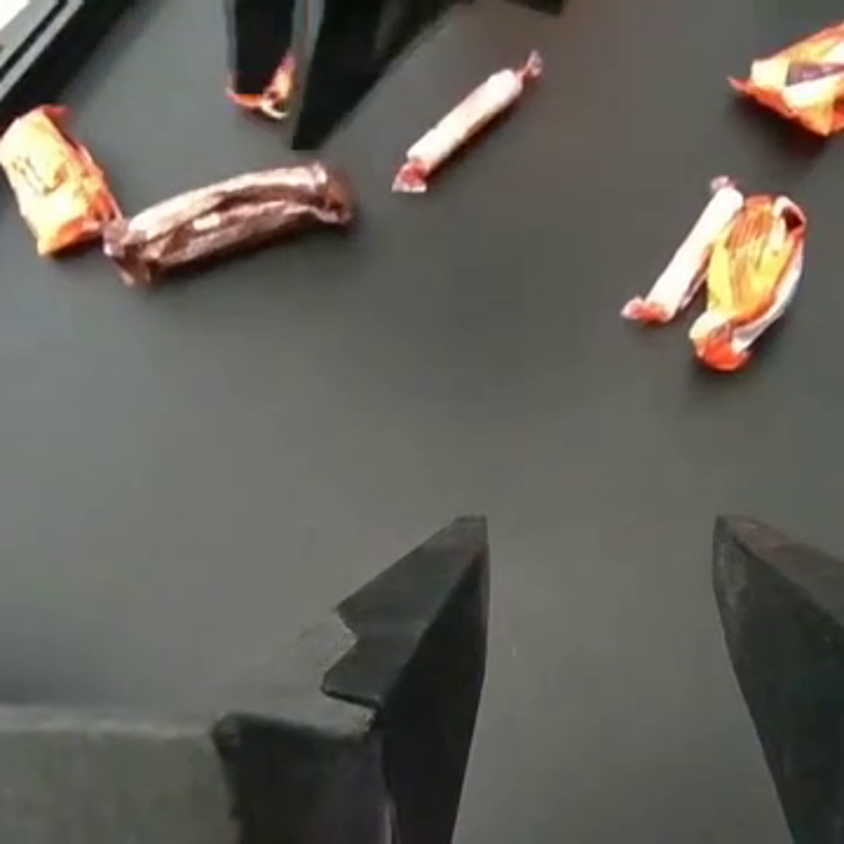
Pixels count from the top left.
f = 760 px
Held up as a printed transparency and seen from its reverse side, which side of the orange-red packet at pixel (x=824, y=80) would the orange packet at pixel (x=52, y=174) be on, right or left?
right

Exchanging the orange packet at pixel (x=52, y=174) with the orange-red packet at pixel (x=824, y=80), does the orange-red packet at pixel (x=824, y=80) travel toward the image's left or right side?
left

